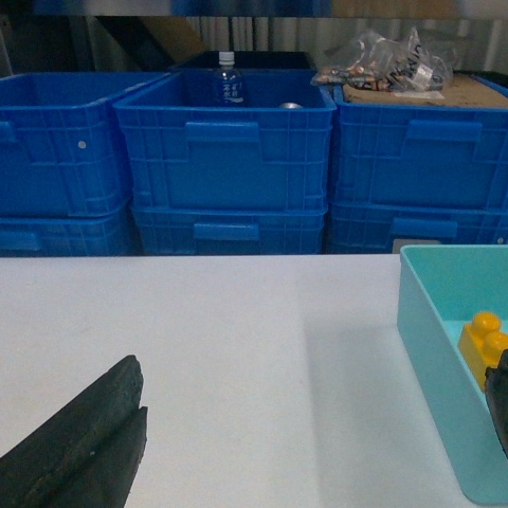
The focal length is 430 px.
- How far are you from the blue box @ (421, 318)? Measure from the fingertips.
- about 320 mm
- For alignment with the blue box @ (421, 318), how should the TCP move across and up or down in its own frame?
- right: 121 mm / down: 174 mm
